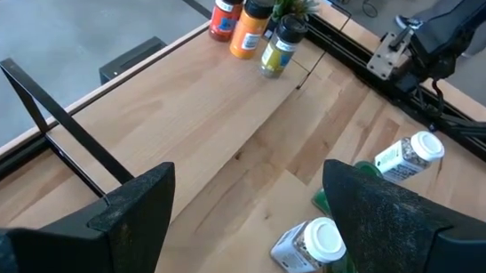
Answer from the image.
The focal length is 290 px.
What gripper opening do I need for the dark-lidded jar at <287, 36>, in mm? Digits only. 42
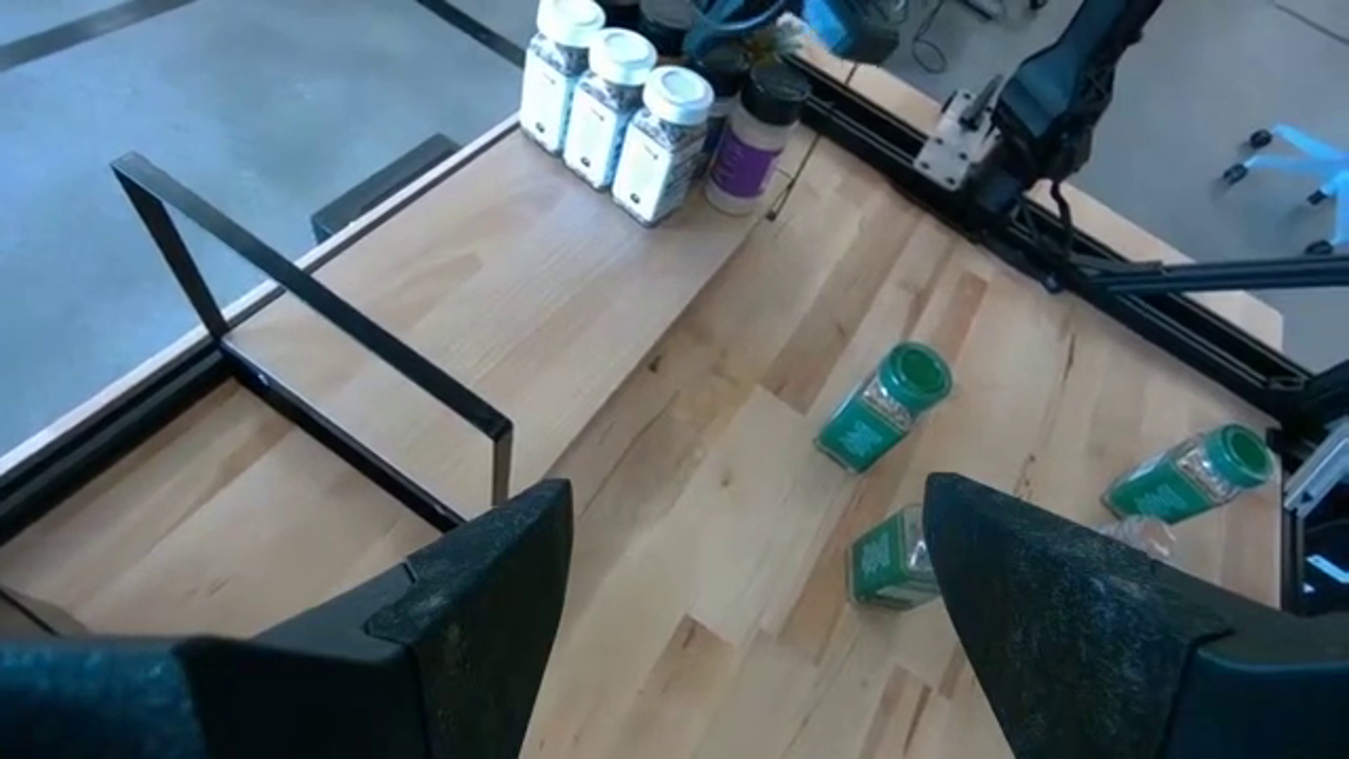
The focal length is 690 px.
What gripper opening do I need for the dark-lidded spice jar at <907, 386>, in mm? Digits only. 42
